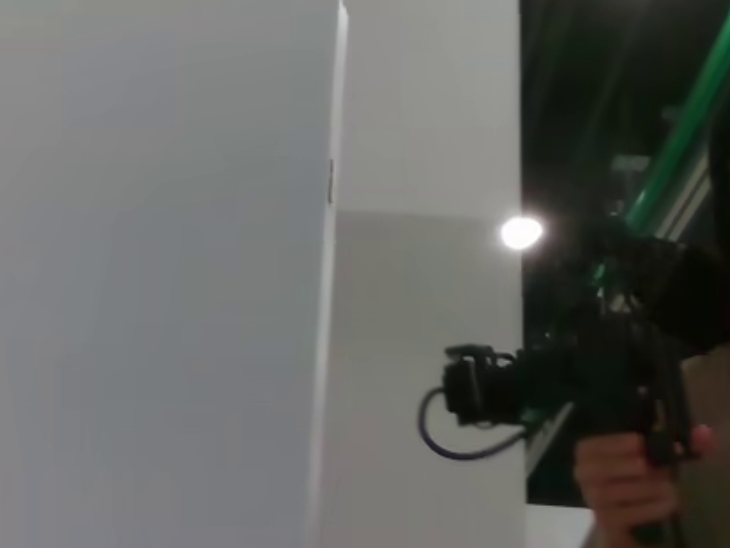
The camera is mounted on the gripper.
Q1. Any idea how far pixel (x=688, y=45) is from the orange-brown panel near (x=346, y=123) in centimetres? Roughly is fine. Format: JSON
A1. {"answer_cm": null}

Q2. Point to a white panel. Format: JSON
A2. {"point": [114, 292]}

